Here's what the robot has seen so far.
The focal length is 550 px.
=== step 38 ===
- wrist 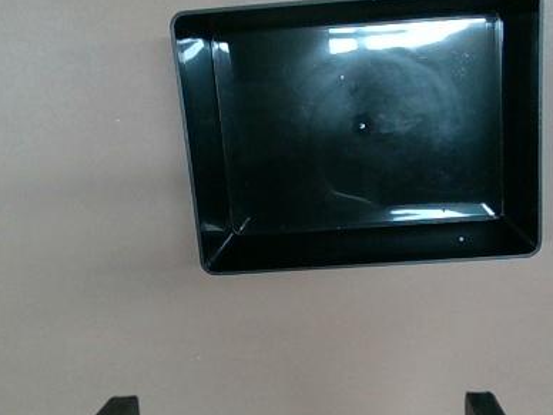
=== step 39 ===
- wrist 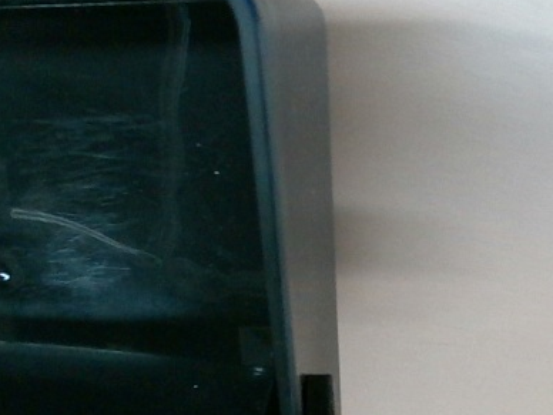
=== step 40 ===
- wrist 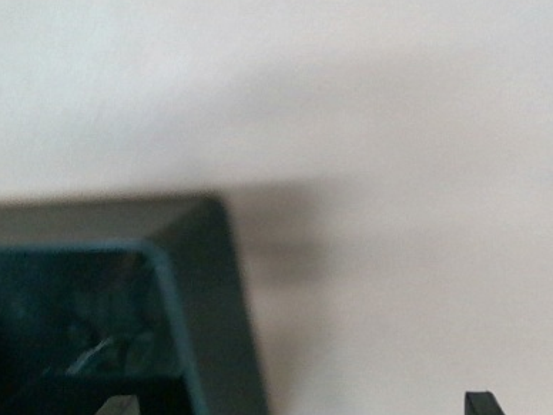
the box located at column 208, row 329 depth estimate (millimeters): 319
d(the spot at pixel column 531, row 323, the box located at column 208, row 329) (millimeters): 206
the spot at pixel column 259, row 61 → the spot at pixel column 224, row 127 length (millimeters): 50
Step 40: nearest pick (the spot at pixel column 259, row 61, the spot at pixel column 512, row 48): spot at pixel column 512, row 48
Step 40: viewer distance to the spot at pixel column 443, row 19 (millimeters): 297
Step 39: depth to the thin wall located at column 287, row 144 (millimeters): 101
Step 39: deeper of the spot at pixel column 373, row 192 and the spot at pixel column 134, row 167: spot at pixel column 373, row 192
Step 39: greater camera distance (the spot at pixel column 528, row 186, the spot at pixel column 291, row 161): spot at pixel column 528, row 186
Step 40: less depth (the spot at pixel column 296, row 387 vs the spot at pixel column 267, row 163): spot at pixel column 267, row 163
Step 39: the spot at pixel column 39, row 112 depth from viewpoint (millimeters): 222
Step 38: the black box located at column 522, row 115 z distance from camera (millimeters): 506
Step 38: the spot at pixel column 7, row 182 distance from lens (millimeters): 655
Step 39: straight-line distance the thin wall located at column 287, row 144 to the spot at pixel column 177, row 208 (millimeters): 132
